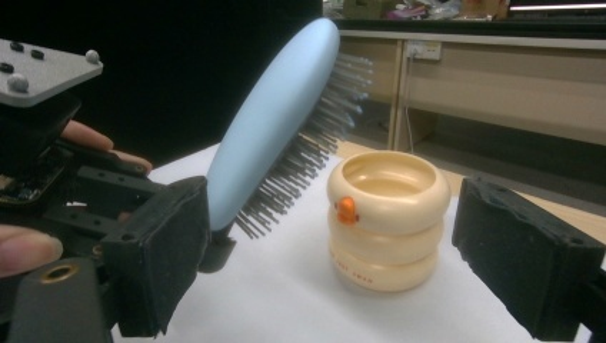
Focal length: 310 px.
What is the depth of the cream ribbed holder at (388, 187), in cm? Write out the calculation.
Physical size ≈ 12.7 cm
Opposite edges: (388, 152), (388, 290)
Apparent size = 290 - 152 = 138 px
Depth = focal length · physical size / apparent size = 310 · 12.7 / 138 = 28.5 cm
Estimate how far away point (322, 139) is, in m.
0.139
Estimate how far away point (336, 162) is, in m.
0.501
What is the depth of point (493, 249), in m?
0.079
